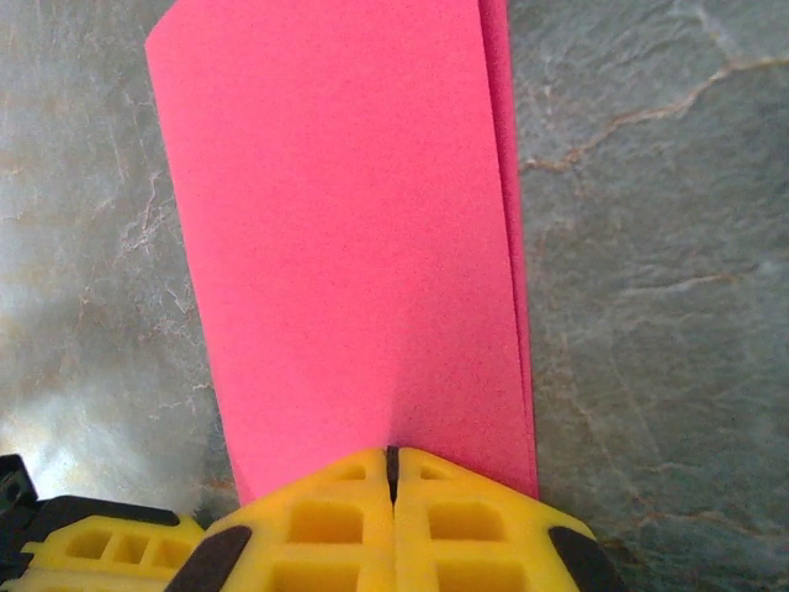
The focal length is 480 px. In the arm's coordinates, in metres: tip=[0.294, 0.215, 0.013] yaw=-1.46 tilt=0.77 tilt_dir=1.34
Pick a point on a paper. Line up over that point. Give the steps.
Paper: at (335, 144)
Where the gripper would land: (403, 471)
Error right in the image: about -0.016 m
Error up in the image: about 0.062 m
Image right, in the arm's axes = (cos(yaw), sin(yaw)) = (cos(-1.46), sin(-1.46)) = (0.111, -0.994)
Image up, in the arm's axes = (-sin(yaw), cos(yaw)) = (0.994, 0.111)
Move = error right * image right + error up * image up = -0.016 * (0.111, -0.994) + 0.062 * (0.994, 0.111) = (0.060, 0.023) m
Goal = tip + move = (0.294, 0.215) + (0.060, 0.023) = (0.354, 0.238) m
Length of the move = sqrt(0.060^2 + 0.023^2) = 0.064 m
Lined up before the move (within 0.02 m)? 0.064 >= 0.02, so no
